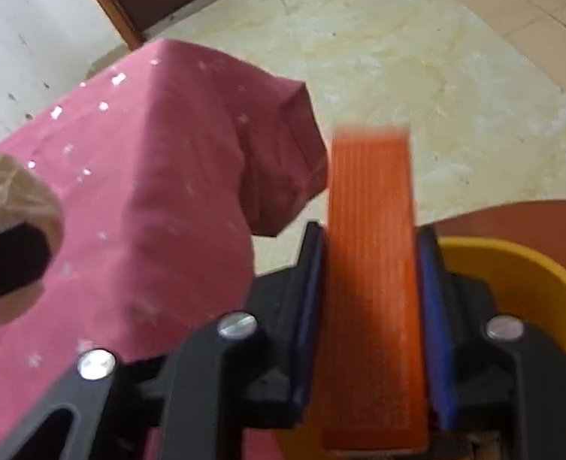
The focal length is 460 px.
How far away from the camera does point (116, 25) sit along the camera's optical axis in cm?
231.6

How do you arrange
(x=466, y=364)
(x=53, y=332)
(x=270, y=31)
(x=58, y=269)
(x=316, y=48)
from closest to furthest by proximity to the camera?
1. (x=466, y=364)
2. (x=53, y=332)
3. (x=58, y=269)
4. (x=316, y=48)
5. (x=270, y=31)

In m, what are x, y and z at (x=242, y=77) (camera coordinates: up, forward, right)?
(0.131, 0.386, -0.038)

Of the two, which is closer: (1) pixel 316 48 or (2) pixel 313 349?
(2) pixel 313 349

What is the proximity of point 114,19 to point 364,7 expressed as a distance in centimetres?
147.6

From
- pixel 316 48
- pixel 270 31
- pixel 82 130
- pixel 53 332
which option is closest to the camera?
pixel 53 332

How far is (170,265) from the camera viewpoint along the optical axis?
0.719ft

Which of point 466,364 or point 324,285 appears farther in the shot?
point 324,285

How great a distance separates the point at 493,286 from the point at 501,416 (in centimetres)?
21.6

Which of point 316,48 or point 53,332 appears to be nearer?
point 53,332

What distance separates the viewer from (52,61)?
211.0 cm

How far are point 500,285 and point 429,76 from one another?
3.759ft

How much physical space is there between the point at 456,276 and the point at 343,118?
1.29m

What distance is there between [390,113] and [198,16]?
155.4 centimetres

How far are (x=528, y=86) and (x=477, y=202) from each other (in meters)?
0.39

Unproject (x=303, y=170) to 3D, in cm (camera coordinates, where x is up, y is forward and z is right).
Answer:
(6.5, 51.0, 2.2)

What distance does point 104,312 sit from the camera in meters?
0.19

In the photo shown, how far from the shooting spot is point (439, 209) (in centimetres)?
101.4

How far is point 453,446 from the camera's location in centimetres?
33.6

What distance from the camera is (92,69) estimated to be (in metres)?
2.47

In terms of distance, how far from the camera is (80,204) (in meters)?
0.25

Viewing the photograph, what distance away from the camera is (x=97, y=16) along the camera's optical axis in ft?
7.47

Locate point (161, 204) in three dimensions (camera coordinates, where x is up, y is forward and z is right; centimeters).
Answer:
(1.2, 23.8, -6.4)
